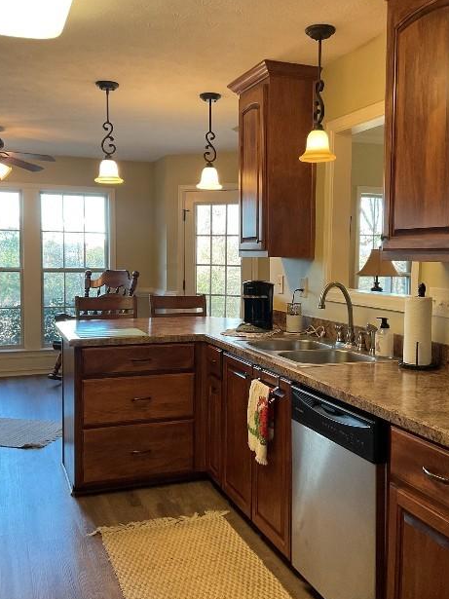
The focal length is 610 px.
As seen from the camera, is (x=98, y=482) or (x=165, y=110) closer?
(x=98, y=482)

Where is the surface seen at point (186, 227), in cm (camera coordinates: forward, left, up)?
(647, 40, 77)

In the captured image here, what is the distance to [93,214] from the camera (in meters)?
6.97

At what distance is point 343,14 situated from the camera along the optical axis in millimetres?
2674

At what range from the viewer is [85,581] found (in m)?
2.43

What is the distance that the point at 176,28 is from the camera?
2.90 metres

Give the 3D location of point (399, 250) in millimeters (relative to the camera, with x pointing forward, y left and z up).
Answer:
(2230, -649, 180)

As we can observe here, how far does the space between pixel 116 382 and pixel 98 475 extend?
510 mm

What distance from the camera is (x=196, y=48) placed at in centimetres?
318

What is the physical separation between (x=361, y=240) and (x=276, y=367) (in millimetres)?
3041

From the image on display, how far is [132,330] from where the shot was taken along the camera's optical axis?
11.5 feet

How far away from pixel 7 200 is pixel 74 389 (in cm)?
404

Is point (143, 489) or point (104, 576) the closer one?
point (104, 576)

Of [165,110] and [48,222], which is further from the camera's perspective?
[48,222]

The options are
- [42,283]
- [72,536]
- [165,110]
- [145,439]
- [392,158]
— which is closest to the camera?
[392,158]

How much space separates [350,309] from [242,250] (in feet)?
3.52

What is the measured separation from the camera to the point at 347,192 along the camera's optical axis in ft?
11.1

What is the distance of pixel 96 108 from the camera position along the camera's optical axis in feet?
14.8

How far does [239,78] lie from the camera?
3629 millimetres

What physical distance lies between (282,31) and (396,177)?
3.72ft

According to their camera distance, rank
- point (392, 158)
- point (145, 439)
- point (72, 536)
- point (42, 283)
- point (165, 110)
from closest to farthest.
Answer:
point (392, 158)
point (72, 536)
point (145, 439)
point (165, 110)
point (42, 283)

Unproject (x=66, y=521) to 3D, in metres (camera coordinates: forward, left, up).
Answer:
(2.98, 0.77, -1.08)

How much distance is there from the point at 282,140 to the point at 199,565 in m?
2.25
